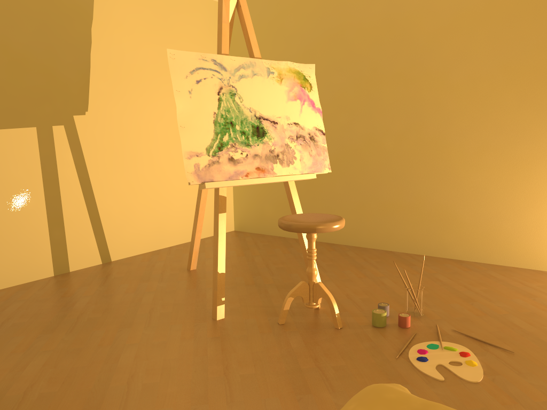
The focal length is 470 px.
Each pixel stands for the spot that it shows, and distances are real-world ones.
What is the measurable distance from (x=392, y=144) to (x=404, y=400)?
3.13 metres

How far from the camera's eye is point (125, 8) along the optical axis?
12.5 feet

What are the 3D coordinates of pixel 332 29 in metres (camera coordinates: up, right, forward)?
(1.51, 0.51, 4.08)

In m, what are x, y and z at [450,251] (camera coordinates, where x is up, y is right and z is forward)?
(-0.37, 1.39, 3.71)

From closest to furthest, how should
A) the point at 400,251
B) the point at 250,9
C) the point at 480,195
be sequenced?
the point at 480,195
the point at 400,251
the point at 250,9

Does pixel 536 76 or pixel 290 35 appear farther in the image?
pixel 290 35

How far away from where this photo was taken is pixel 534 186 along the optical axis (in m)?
3.30

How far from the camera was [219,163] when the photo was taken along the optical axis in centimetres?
258

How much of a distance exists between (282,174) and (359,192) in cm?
146

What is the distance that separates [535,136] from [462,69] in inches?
28.0

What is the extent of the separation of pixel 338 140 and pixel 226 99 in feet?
5.68

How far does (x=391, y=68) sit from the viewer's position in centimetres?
381

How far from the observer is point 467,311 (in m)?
2.60

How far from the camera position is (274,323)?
249cm

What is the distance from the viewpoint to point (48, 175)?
3.39 m

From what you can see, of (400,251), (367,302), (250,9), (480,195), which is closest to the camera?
(367,302)

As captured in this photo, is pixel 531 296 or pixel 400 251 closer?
pixel 531 296

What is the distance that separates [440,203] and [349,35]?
159 cm

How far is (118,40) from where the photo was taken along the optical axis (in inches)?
148

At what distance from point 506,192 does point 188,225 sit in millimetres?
2736

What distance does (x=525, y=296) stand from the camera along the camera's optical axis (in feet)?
9.26

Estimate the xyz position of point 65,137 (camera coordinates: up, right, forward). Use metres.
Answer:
(0.49, -1.52, 3.47)

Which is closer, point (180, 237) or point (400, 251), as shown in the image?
point (400, 251)
